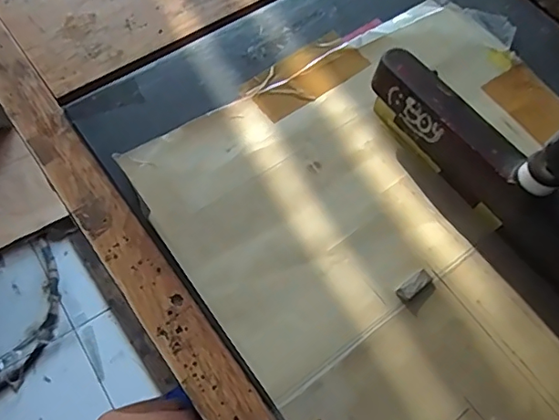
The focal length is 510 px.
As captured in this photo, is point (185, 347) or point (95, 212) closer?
point (185, 347)

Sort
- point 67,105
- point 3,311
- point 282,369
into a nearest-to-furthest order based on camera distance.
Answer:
point 282,369
point 67,105
point 3,311

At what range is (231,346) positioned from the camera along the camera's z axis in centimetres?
31.8

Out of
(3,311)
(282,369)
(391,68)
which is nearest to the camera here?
(282,369)

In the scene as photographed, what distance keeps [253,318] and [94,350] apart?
942 millimetres

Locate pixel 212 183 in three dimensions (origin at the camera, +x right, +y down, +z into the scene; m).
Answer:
(-0.047, -0.018, 0.356)

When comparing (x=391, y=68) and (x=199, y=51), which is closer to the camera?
(x=391, y=68)

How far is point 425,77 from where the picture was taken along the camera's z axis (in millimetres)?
339

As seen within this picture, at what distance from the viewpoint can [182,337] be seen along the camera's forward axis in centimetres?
31.7

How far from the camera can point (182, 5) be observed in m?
0.438

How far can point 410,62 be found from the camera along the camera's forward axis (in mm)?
346

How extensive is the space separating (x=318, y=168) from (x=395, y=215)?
0.064 m

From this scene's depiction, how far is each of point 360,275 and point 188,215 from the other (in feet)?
0.400

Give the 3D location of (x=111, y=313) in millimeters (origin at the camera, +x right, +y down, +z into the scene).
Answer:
(-387, 239, 1169)

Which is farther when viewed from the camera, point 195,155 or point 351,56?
point 351,56

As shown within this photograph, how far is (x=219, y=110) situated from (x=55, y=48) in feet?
0.484

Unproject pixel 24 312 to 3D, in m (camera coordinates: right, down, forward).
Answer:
(-0.583, 0.234, 1.151)

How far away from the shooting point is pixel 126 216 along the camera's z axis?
0.349 m

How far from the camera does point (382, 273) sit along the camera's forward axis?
13.39 inches

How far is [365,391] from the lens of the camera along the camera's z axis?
308 mm

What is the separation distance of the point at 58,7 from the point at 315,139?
0.808 ft

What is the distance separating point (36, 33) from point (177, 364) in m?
0.292

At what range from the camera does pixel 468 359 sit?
12.63 inches
